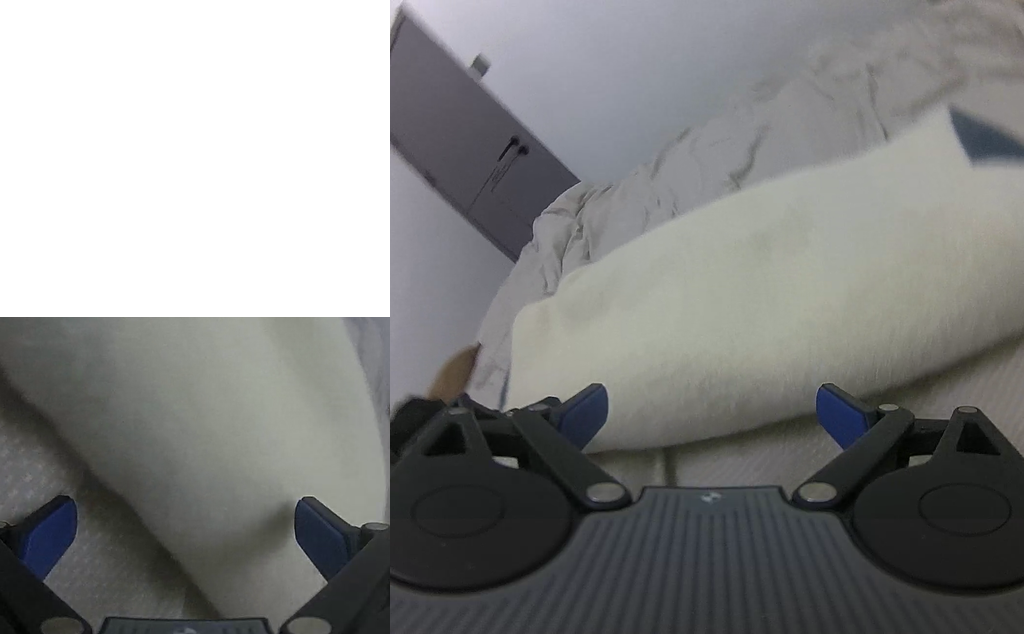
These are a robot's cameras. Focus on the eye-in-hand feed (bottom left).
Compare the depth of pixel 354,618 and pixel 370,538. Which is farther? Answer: Pixel 370,538
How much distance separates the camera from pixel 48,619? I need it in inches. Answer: 2.6 inches
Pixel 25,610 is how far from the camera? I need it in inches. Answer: 2.7 inches
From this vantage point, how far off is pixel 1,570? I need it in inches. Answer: 3.2 inches
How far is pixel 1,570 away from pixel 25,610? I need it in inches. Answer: 0.7 inches
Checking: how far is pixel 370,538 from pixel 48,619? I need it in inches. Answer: 3.0 inches
